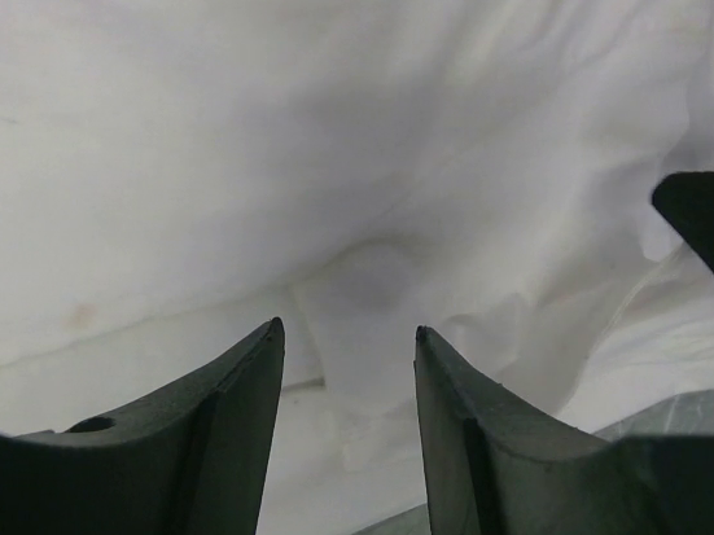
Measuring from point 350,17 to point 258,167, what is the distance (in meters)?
0.07

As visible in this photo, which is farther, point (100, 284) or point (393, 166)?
point (393, 166)

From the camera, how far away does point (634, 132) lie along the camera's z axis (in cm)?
25.4

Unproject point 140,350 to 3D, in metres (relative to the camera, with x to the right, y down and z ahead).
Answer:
(-0.084, 0.032, 0.198)

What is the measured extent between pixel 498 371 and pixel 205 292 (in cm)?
15.4

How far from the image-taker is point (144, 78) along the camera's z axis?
0.17m

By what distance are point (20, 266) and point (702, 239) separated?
0.760 feet

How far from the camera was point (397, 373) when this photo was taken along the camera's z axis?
241 mm

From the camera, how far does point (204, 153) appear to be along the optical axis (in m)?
0.19

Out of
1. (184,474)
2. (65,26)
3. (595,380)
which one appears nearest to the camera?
(184,474)

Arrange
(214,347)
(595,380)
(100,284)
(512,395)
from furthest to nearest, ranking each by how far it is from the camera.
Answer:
(595,380)
(214,347)
(100,284)
(512,395)

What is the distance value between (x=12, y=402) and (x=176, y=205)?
9.5 cm

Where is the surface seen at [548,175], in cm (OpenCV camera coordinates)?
(9.3, -4.4, 24.3)

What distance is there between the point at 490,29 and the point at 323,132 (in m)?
0.09

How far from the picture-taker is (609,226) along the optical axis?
263 millimetres

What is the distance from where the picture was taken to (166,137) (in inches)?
7.12

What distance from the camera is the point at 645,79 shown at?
24.8 cm

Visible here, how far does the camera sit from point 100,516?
0.184ft

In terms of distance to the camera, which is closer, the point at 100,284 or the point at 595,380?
the point at 100,284

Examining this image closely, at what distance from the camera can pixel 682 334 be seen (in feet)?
0.99

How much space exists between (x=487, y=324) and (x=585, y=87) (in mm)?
123

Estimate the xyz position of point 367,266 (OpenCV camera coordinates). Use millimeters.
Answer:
(5, -1, 222)
